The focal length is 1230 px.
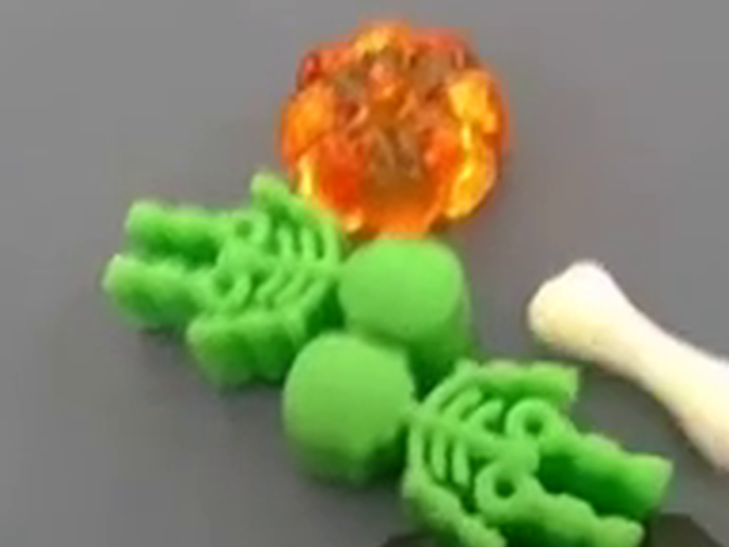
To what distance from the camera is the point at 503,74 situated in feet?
0.437

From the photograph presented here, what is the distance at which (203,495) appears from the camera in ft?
0.373

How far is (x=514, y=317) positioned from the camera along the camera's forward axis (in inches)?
4.65

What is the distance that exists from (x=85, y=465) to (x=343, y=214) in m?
0.034

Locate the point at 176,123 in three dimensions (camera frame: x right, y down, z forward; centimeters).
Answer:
(-2.0, -1.6, 13.6)

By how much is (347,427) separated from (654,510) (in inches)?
1.11

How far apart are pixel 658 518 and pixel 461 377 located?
21 millimetres

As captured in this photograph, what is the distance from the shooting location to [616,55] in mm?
133

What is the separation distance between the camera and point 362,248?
0.378 ft

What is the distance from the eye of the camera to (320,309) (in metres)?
0.112

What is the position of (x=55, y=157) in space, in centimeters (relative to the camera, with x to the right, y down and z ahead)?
(-3.3, -1.2, 13.6)

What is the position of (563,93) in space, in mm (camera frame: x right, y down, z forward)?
(21, -19, 131)

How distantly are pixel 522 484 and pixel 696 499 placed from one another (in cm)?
1.8

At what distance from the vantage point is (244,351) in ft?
0.376

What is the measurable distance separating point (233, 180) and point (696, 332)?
0.050 m

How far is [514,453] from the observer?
0.102 metres

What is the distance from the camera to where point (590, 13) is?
13.6 centimetres
